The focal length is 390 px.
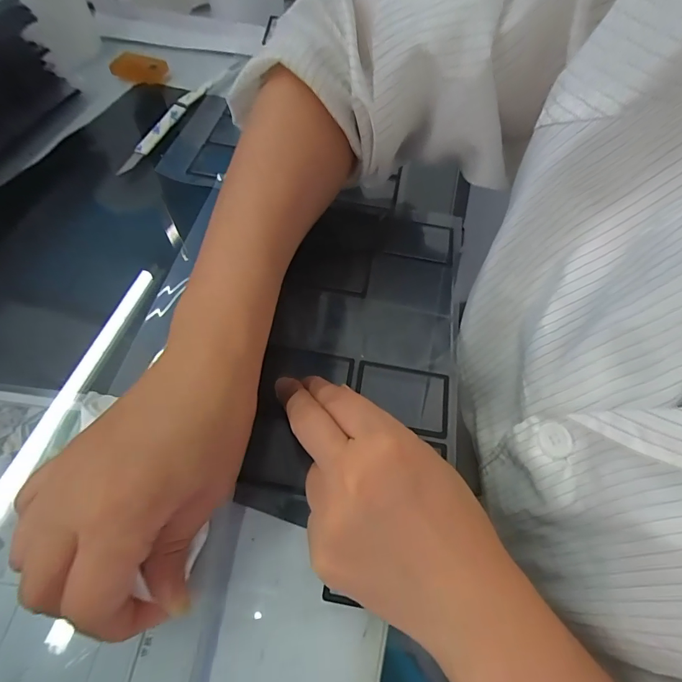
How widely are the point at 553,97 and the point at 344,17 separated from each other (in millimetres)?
123

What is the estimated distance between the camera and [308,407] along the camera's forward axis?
0.200m

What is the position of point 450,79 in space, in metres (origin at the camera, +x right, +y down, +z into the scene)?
(0.053, -0.126, 0.185)

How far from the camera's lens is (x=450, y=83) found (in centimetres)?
18.7

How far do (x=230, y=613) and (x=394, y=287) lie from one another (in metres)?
0.223

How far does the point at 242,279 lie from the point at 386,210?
0.167 metres

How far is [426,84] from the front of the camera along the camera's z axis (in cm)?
19.4

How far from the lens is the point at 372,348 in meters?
0.267

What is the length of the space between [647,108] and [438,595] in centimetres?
20.6

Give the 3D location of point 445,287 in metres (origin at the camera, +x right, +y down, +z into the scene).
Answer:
(0.080, -0.041, 0.294)

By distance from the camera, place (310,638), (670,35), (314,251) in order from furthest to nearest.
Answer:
1. (314,251)
2. (310,638)
3. (670,35)

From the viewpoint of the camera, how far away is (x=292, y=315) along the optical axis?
0.270 metres

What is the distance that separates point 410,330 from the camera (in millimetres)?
276

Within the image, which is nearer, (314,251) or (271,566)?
(271,566)

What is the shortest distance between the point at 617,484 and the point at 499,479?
106mm

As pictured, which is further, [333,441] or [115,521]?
[333,441]

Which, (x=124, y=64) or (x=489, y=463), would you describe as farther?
(x=124, y=64)

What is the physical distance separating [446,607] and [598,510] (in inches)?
3.09

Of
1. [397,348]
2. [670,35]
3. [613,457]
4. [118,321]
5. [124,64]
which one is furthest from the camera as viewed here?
[118,321]

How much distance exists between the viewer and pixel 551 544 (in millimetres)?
217

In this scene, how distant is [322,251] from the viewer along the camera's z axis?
30.6cm

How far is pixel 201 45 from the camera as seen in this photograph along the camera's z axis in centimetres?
48.3

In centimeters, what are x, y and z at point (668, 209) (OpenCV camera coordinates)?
(13.3, -5.4, 15.6)
